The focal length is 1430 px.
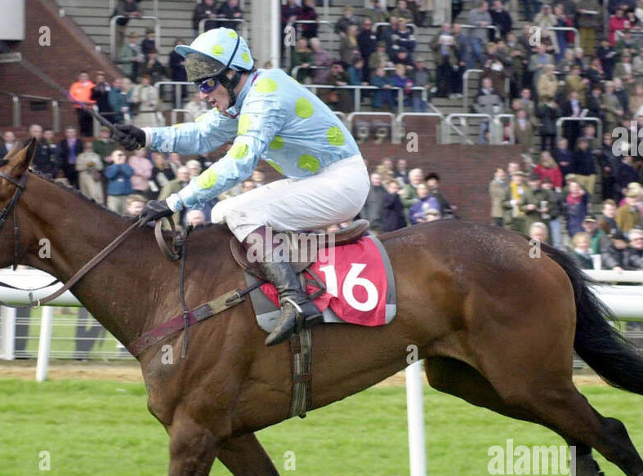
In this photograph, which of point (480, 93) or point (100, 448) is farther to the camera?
point (480, 93)

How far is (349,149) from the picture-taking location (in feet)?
18.0

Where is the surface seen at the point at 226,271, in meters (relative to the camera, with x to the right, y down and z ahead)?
(-0.35, 0.12, 5.23)

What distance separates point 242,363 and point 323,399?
14.1 inches

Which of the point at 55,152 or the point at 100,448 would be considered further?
the point at 55,152

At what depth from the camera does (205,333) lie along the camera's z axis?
5.06m

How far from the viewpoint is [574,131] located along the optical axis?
18.0 metres

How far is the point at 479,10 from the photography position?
1918cm

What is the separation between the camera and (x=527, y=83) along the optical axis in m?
18.5

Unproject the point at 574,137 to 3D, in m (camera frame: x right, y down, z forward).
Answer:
(3.17, -1.26, 17.99)

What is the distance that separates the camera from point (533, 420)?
542 centimetres

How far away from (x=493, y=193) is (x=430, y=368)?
9.63 meters

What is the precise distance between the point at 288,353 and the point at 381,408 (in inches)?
143

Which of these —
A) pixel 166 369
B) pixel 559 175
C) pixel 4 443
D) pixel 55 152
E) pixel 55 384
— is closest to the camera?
pixel 166 369

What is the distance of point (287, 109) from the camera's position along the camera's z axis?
17.1 feet

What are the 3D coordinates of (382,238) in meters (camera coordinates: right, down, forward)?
(0.23, 0.00, 5.48)

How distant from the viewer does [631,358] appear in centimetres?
563

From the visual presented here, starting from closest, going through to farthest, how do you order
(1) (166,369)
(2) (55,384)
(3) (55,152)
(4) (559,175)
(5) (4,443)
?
(1) (166,369) < (5) (4,443) < (2) (55,384) < (3) (55,152) < (4) (559,175)

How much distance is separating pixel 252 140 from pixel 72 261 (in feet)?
2.67

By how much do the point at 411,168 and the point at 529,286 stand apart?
11.3 meters

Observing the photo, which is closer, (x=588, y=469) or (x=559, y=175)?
(x=588, y=469)

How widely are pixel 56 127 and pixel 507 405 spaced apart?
40.0 feet

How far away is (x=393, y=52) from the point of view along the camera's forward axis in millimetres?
17879
